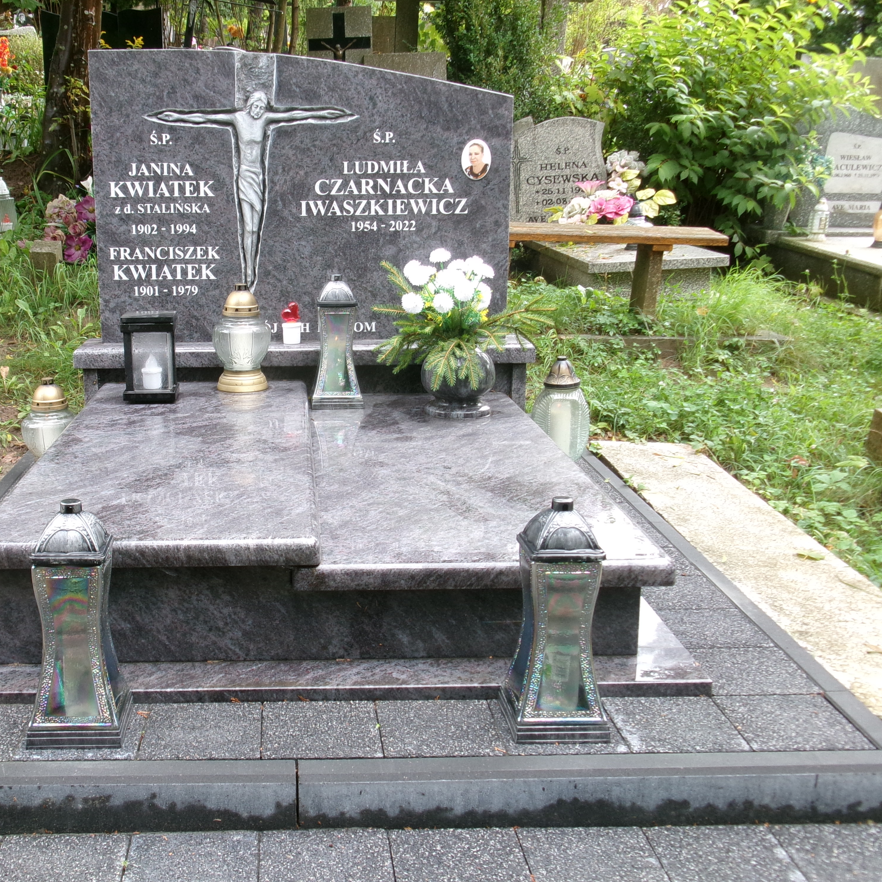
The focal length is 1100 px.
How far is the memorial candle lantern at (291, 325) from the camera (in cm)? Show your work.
Opposite edges: (290, 301), (293, 344)
Actual size ≈ 13.8 cm
Apparent size = sqrt((293 - 290)^2 + (344 - 301)^2) = 43 px
Distance = focal length * actual size / apparent size = 1100 * 13.8 / 43 = 353.0 cm
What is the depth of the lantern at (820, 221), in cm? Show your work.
Opposite edges: (824, 196), (814, 240)
Actual size ≈ 25.8 cm
Apparent size = sqrt((824 - 814)^2 + (240 - 196)^2) = 45 px
Distance = focal length * actual size / apparent size = 1100 * 25.8 / 45 = 630.7 cm
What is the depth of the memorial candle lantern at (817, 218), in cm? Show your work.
Opposite edges: (824, 196), (814, 240)
Actual size ≈ 25.9 cm
Apparent size = sqrt((824 - 814)^2 + (240 - 196)^2) = 45 px
Distance = focal length * actual size / apparent size = 1100 * 25.9 / 45 = 633.1 cm
